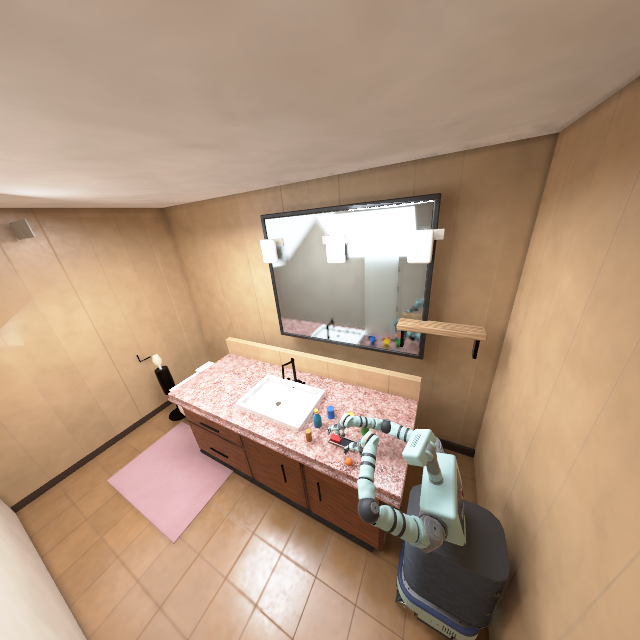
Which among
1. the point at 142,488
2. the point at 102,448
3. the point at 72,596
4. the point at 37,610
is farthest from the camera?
the point at 102,448

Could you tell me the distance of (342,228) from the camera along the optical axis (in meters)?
1.867

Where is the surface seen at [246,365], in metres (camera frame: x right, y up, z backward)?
(-0.867, -0.537, -2.701)

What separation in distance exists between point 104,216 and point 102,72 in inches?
113.64

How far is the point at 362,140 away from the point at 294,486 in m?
2.447

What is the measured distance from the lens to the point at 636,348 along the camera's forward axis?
0.620 metres

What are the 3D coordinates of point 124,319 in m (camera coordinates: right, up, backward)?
(-2.413, 0.006, -2.825)

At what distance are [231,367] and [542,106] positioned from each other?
297.4 cm

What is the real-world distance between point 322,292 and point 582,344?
168.5 centimetres

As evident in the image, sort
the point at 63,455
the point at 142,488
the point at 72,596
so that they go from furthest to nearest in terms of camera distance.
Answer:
the point at 63,455
the point at 142,488
the point at 72,596

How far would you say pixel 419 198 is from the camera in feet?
5.044

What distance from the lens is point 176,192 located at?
2028 mm

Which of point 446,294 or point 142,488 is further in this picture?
point 142,488

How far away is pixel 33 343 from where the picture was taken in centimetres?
220.5

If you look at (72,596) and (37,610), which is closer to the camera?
(37,610)

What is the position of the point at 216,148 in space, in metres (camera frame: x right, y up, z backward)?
(-0.465, 0.771, -1.028)

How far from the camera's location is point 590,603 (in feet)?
2.176

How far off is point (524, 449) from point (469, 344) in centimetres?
89.8

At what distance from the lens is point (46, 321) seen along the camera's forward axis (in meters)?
2.263

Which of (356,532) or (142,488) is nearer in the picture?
(356,532)

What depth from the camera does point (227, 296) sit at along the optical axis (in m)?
3.157

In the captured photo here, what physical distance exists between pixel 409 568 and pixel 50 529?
3.085 m

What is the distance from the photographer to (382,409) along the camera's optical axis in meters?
1.913
